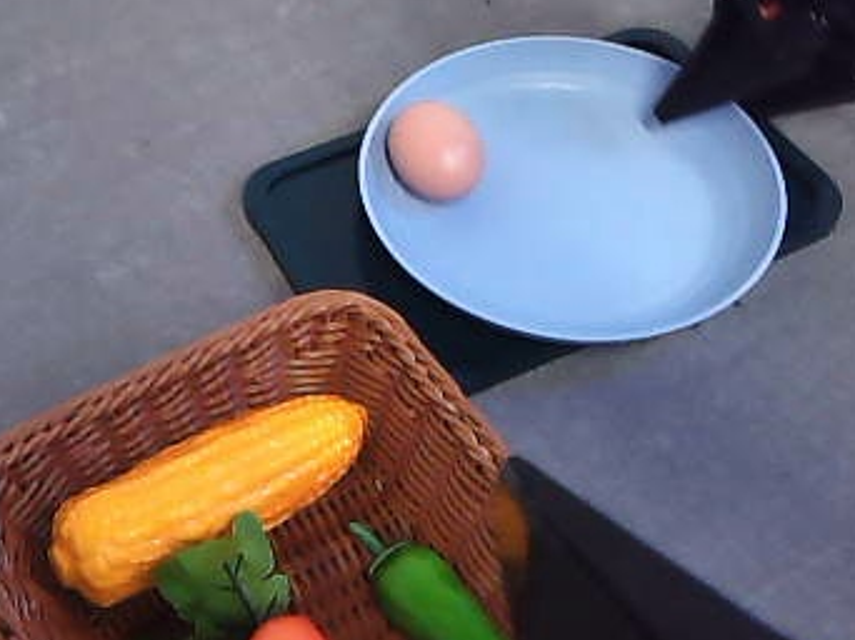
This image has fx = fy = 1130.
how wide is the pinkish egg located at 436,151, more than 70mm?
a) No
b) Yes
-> a) No
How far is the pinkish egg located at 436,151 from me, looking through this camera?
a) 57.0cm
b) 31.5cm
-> a) 57.0cm
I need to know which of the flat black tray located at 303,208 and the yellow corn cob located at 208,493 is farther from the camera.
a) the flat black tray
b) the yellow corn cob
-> a) the flat black tray
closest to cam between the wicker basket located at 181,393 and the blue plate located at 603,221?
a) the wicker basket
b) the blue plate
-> a) the wicker basket
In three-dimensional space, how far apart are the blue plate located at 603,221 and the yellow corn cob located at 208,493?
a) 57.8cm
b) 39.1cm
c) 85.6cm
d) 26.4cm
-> d) 26.4cm
